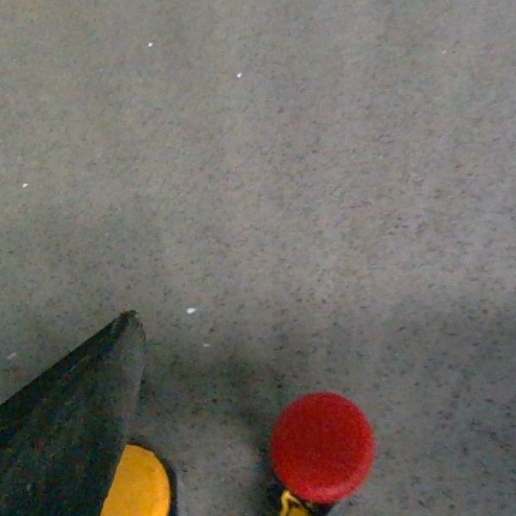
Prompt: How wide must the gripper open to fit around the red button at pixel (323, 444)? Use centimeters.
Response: ~3.7 centimeters

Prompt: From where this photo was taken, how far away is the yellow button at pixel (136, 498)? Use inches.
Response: ~7.5 inches

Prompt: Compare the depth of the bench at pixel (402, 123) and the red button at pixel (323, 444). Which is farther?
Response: the bench

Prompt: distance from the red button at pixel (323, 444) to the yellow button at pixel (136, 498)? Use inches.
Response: ~2.6 inches

